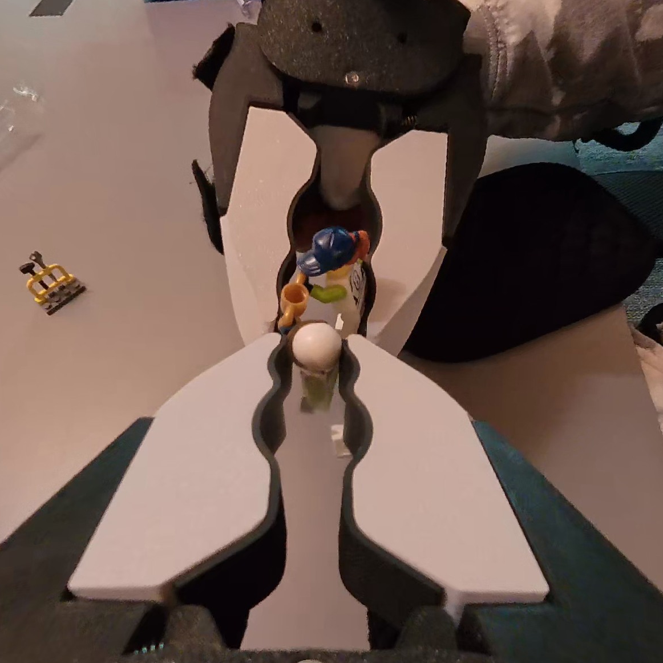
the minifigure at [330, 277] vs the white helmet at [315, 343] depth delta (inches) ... 0.9
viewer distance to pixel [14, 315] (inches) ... 12.8
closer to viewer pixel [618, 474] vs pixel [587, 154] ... pixel [618, 474]
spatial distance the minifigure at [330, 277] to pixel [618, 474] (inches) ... 7.9
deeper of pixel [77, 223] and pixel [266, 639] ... pixel [77, 223]
